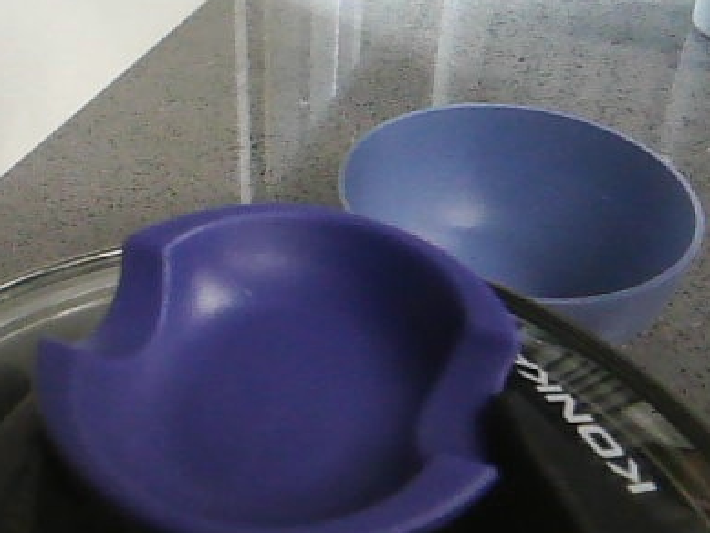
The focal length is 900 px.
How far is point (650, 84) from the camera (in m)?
0.597
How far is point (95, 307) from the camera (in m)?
0.179
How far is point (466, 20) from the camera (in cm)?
68.2
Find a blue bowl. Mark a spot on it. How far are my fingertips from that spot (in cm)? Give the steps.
Where the fingertips would meet: at (279, 447), depth ≈ 11.6 cm
Blue bowl: at (287, 375), depth ≈ 12.4 cm
Ahead = object depth − fingertip depth = 12.4 − 11.6 = 0.8 cm
Right of the fingertips ≈ 0.1 cm
Down from the fingertips ≈ -0.8 cm
Straight-line distance = √(ahead² + right² + down²) = √(0.8² + 0.1² + (-0.8)²) = 1.1 cm
